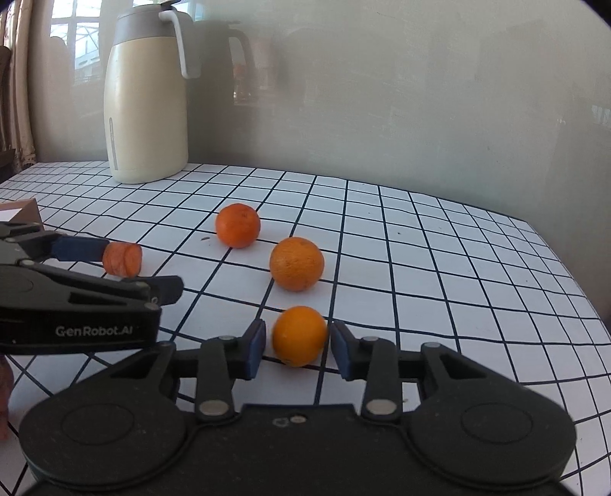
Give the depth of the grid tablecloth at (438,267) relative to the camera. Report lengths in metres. Roughly 0.252 m from the viewpoint.
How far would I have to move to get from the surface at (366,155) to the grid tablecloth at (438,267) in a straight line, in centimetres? Roughly 24.5 cm.
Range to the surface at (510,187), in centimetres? Around 38.7 cm.
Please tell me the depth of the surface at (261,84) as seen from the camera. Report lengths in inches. Its depth is about 15.3 in.
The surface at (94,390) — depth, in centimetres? Its depth is about 5.2 cm.
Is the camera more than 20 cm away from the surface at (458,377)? nope
